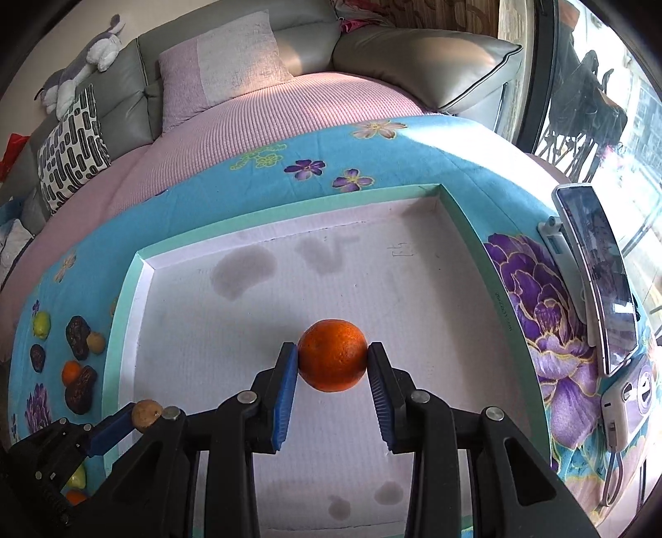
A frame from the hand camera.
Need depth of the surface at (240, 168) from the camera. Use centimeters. Depth: 30.0 cm.
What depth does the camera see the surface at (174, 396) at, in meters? It's about 0.152 m away.
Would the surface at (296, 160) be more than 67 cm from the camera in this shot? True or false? False
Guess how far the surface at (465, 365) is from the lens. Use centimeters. Its depth is about 13.9 cm.
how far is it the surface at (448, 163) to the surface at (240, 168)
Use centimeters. About 26.3 cm, straight-line.
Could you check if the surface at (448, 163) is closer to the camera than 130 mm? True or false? False
